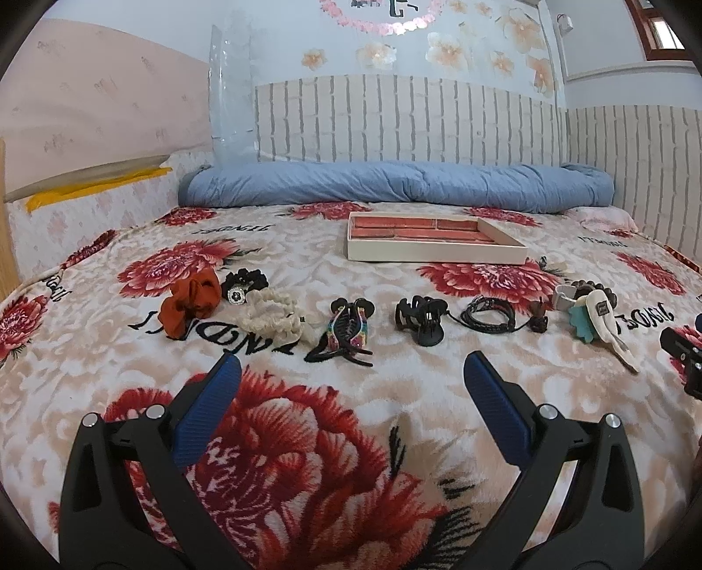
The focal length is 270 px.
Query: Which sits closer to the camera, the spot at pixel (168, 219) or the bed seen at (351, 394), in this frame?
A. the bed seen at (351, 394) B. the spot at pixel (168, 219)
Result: A. the bed seen at (351, 394)
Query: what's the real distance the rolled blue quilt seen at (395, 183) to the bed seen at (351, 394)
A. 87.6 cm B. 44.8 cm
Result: A. 87.6 cm
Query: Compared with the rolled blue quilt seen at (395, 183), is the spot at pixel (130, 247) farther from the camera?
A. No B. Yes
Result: A. No
